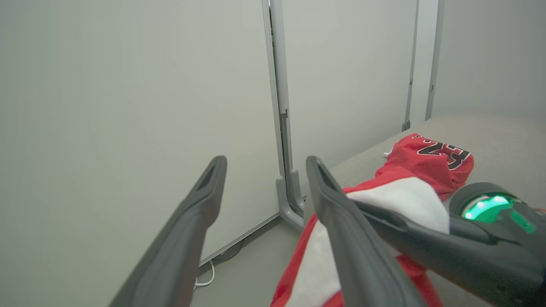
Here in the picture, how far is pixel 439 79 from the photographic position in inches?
47.35

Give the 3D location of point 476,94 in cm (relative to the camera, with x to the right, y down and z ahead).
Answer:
(109.0, -27.8, 108.7)

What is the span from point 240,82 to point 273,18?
0.798 ft

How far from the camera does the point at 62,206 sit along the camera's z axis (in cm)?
45.0

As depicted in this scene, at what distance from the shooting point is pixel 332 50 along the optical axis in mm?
864

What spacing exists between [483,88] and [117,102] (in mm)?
1587

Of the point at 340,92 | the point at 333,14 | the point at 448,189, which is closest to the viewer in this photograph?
the point at 448,189

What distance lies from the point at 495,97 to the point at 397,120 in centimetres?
48.7

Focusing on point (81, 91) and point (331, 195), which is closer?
point (331, 195)

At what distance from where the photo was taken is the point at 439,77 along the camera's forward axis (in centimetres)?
120.4

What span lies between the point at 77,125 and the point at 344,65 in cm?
94.7

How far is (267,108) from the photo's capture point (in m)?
0.744

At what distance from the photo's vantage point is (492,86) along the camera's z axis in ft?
3.363

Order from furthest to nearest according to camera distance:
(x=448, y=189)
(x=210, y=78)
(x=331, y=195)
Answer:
(x=210, y=78), (x=448, y=189), (x=331, y=195)

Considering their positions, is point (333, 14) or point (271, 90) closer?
point (271, 90)

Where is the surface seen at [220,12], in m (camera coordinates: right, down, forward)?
(-0.148, -0.373, 0.572)

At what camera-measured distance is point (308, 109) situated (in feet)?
2.834

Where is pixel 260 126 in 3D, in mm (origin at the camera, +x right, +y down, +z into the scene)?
(-47, -71, 742)

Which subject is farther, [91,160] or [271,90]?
[271,90]

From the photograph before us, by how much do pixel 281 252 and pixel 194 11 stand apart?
83.5 cm

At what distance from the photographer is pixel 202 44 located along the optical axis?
56.4cm

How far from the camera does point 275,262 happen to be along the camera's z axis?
757 mm

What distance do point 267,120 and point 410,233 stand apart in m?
0.684
